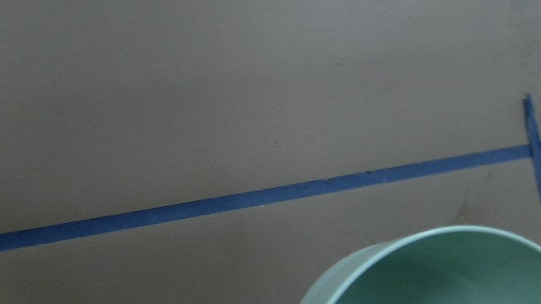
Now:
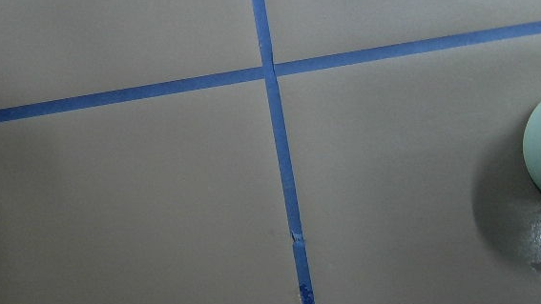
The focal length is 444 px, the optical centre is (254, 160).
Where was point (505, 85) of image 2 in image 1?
[263, 263]
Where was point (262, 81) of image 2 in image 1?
out of view
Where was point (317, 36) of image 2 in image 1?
[10, 205]
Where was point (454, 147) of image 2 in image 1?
out of view
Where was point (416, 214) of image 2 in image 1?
out of view
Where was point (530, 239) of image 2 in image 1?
out of view
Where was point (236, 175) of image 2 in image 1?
out of view
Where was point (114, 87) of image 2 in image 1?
out of view
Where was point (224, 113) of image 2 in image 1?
out of view
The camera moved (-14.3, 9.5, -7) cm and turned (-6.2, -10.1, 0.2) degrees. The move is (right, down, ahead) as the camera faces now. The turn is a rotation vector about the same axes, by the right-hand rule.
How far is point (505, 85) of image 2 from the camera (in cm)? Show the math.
Same point in image 1: (263, 263)
Lens distortion: small
Without the rotation = (263, 263) rotated by (6.2, 10.1, -0.2) degrees = (342, 215)
Parallax in x = 342 − 505 = -163 px
Pixels from centre = 342 − 254 = 88 px
Depth = (focal length × move right − pixels from centre × move ahead) / parallax = (444 × (-14.3) − 88 × (-7)) / (-163) = (-6349.2 − (-616)) / (-163) = -5733.2 / (-163) = 35.2 cm
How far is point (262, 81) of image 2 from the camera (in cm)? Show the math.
Same point in image 1: out of view, so can't triangulate
Estimated depth ≈ 34.9 cm
